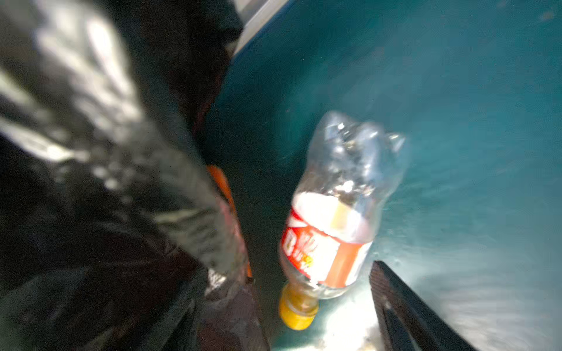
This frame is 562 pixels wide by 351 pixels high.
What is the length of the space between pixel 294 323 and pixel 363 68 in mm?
196

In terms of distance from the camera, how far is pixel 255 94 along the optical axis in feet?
0.708

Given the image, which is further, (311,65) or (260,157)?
(260,157)

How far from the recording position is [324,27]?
173 mm

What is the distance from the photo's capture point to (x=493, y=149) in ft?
0.405

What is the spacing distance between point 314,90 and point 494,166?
0.135 meters

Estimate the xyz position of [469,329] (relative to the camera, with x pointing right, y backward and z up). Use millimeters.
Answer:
(130, -136, -108)

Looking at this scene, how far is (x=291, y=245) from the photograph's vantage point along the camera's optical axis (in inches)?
5.22

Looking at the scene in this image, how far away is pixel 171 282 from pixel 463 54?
230 millimetres

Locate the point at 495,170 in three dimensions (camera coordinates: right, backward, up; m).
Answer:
(0.135, -0.124, -0.005)

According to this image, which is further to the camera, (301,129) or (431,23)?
(301,129)

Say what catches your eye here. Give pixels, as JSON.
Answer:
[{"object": "yellow cap", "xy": [297, 316]}]

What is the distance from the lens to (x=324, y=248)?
0.400ft

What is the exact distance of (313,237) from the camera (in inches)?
4.89

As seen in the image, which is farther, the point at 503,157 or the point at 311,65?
the point at 311,65

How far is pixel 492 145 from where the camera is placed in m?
0.124

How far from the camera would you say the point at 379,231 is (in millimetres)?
161

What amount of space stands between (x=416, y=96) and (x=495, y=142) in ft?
0.171
